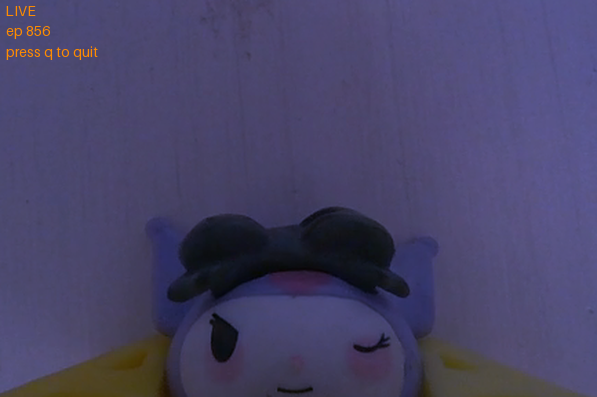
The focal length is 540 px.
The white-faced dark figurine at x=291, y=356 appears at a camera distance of 2.5 inches.
